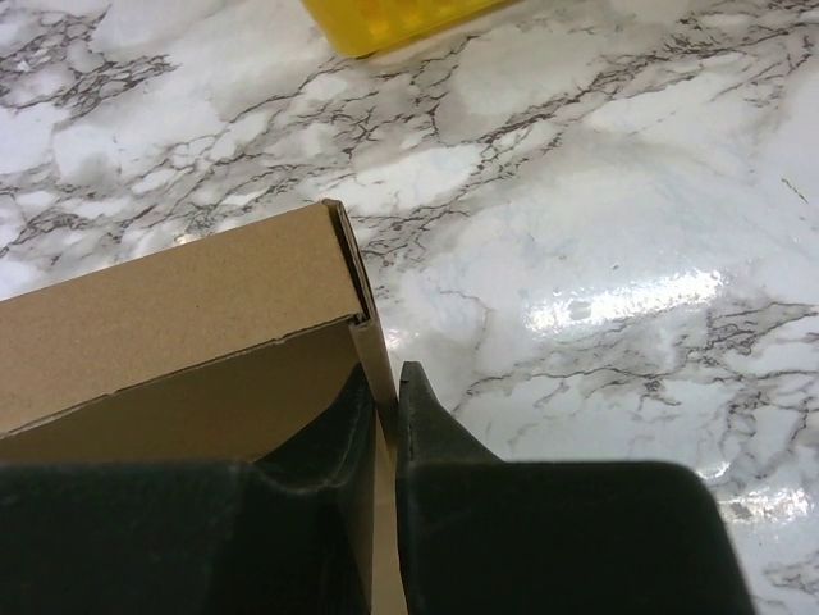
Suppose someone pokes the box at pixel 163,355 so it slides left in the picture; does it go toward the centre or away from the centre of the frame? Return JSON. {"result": "away from the centre"}
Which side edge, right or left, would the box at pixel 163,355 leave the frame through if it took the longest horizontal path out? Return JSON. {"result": "right"}
